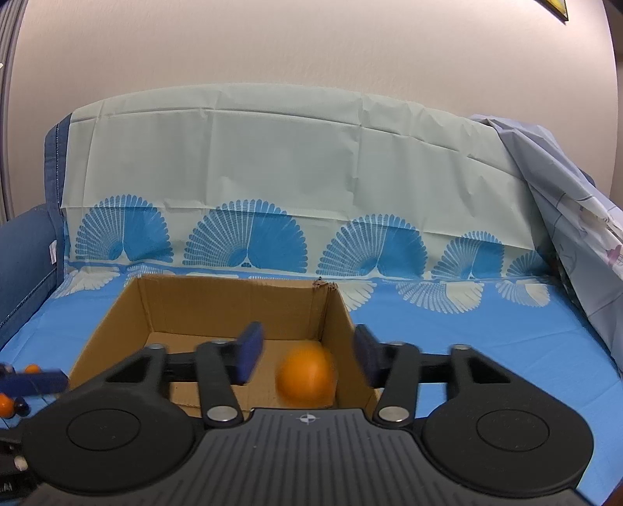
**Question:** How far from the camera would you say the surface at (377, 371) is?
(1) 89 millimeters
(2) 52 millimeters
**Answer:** 1

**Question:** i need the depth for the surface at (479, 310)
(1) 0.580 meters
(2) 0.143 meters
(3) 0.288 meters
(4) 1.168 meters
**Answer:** 1

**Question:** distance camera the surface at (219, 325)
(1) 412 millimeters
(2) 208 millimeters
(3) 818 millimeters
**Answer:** 1

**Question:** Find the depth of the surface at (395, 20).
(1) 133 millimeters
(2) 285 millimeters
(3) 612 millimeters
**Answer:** 3

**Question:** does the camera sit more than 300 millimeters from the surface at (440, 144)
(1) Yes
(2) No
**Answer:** 1

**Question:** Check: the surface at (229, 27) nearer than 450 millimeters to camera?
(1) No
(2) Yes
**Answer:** 1

